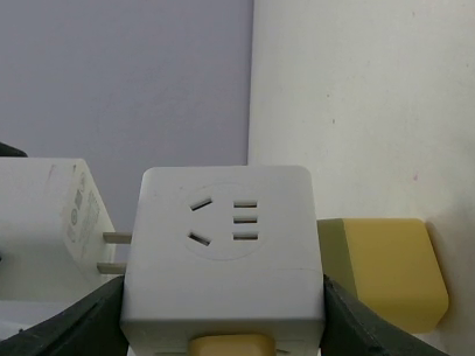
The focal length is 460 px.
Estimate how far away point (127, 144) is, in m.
0.800
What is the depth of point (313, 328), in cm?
12.8
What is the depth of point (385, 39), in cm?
20.7
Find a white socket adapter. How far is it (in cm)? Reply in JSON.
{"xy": [225, 256], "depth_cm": 13.5}
